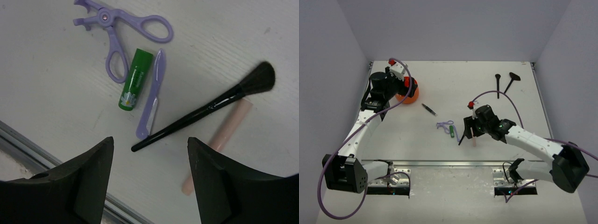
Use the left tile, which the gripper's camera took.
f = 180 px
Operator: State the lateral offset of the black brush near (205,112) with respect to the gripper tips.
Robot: Just about 6.0cm to the right.
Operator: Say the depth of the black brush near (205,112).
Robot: I'd estimate 19.7cm.
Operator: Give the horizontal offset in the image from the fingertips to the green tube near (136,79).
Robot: Maybe 1.4cm to the left.
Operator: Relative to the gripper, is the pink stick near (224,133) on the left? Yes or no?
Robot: No
